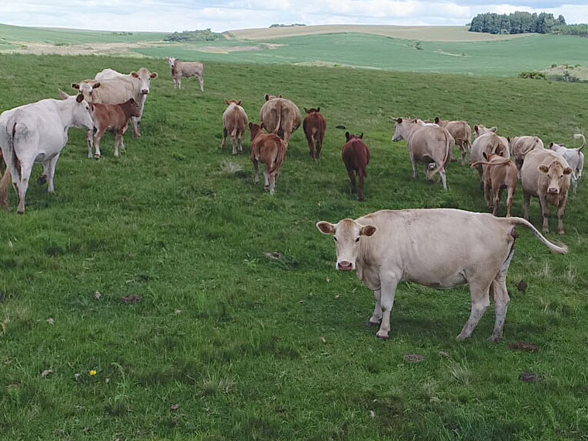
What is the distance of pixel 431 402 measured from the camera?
713 cm

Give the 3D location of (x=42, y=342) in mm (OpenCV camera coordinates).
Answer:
(-3173, 1550, 8292)

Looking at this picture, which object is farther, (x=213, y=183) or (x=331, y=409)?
(x=213, y=183)

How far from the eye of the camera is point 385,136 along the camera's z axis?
2473 centimetres

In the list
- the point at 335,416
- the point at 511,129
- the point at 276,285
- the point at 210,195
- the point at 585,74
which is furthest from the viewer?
the point at 585,74

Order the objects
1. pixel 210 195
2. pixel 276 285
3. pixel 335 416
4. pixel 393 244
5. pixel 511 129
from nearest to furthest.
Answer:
pixel 335 416, pixel 393 244, pixel 276 285, pixel 210 195, pixel 511 129

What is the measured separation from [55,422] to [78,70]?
93.3 ft

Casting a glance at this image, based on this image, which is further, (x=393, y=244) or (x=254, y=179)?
(x=254, y=179)

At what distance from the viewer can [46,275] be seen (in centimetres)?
1031

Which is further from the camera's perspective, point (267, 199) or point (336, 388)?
point (267, 199)

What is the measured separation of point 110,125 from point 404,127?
32.2 feet

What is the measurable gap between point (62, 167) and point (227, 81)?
68.5ft

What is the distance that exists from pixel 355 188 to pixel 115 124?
271 inches

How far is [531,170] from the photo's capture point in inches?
578

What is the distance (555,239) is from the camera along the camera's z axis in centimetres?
1392

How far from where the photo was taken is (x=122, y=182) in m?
15.4

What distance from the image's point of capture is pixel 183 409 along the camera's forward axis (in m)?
7.08

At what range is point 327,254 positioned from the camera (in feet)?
40.5

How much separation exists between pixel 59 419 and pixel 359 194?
1069 centimetres

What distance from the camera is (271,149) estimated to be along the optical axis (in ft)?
51.0

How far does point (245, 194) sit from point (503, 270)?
26.1 feet

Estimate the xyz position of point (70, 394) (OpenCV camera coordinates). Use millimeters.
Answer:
(-2482, 1951, 7252)

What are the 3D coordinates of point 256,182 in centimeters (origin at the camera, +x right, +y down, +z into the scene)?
(-96, -100, 1625)
